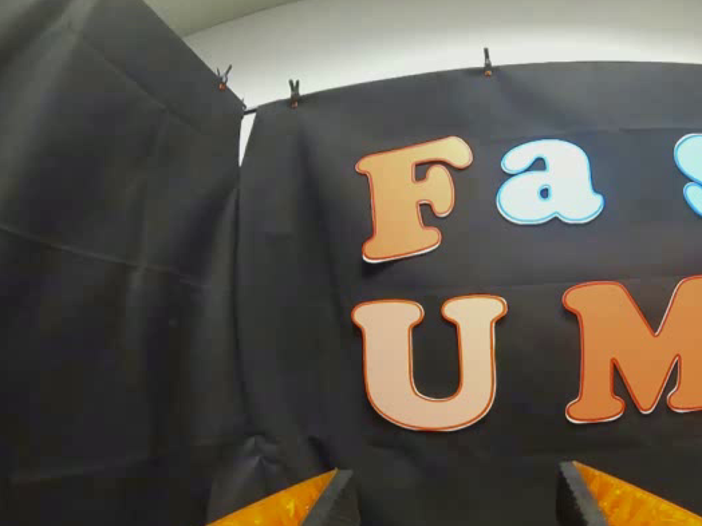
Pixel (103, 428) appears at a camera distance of 54.1 cm.
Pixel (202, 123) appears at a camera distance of 98.4 cm.
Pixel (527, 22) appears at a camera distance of 170.9 cm.
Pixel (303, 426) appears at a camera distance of 90.9 cm.
